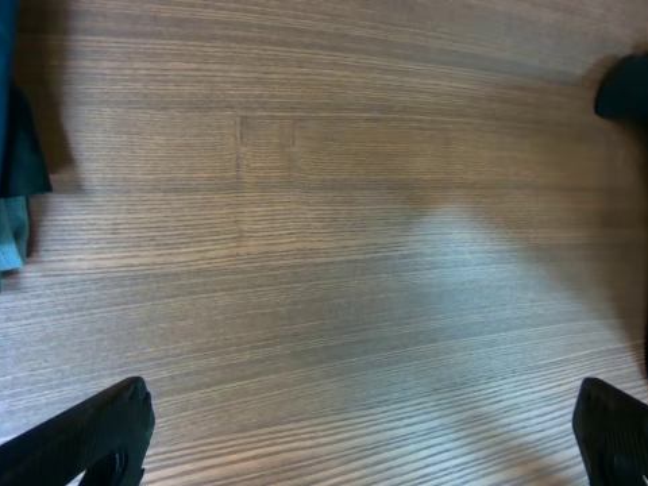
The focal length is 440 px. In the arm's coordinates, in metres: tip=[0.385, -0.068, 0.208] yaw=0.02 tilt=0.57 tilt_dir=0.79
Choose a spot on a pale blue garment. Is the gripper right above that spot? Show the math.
Pale blue garment: at (4, 255)
Where the gripper would land: (229, 271)
Error right in the image ≈ -0.117 m
Error up in the image ≈ 0.015 m
Image right, in the arm's axes = (cos(yaw), sin(yaw)) = (cos(0.02), sin(0.02)) = (1.000, 0.020)
Image up, in the arm's axes = (-sin(yaw), cos(yaw)) = (-0.020, 1.000)
Move = error right · image right + error up · image up = -0.117 · (1.000, 0.020) + 0.015 · (-0.020, 1.000) = (-0.117, 0.013) m
Target = tip + move = (0.385, -0.068) + (-0.117, 0.013) = (0.268, -0.055) m
Distance to move = √((-0.117)² + 0.013²) = 0.118 m
Lined up (within 0.02 m)? 0.118 ≥ 0.02, so no
